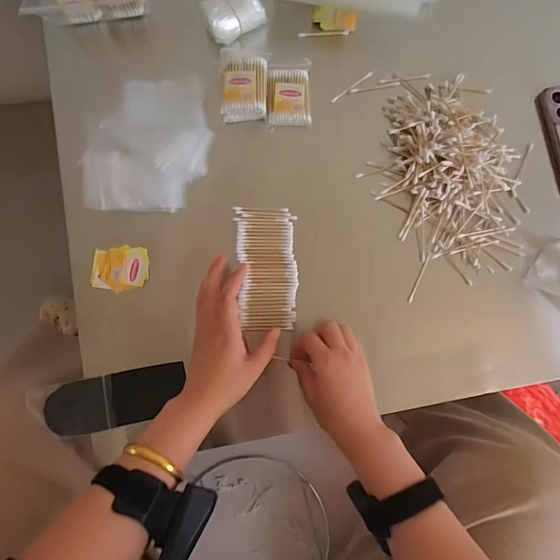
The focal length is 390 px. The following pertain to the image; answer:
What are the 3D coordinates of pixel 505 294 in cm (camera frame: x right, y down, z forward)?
(29.0, 1.9, 49.7)

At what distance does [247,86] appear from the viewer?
1.576 ft

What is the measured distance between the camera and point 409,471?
36.4 centimetres

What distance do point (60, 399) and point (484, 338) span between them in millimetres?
532

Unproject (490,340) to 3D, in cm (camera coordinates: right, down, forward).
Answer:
(26.8, 7.7, 49.3)

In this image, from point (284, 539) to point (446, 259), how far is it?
73.7 centimetres

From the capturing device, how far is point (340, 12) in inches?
20.03

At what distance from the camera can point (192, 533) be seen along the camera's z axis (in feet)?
1.11

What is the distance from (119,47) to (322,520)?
971 mm

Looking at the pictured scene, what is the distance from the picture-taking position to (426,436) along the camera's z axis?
1.810 feet

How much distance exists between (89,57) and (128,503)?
541 mm

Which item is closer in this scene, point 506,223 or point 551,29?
point 506,223

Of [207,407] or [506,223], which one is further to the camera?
[506,223]

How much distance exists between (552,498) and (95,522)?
428 millimetres

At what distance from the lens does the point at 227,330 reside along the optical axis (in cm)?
41.8

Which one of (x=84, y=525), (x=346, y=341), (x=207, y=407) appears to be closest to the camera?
(x=84, y=525)

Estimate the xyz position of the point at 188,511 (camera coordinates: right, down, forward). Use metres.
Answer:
(-0.081, 0.205, 0.343)

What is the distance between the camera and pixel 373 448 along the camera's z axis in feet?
1.21

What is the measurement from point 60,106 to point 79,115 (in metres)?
0.02

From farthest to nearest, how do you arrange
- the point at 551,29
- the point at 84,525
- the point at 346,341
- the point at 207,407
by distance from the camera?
1. the point at 551,29
2. the point at 346,341
3. the point at 207,407
4. the point at 84,525

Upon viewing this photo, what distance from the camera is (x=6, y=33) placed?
108.2 centimetres

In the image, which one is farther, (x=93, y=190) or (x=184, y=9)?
(x=184, y=9)

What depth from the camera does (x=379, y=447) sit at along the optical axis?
0.37 meters
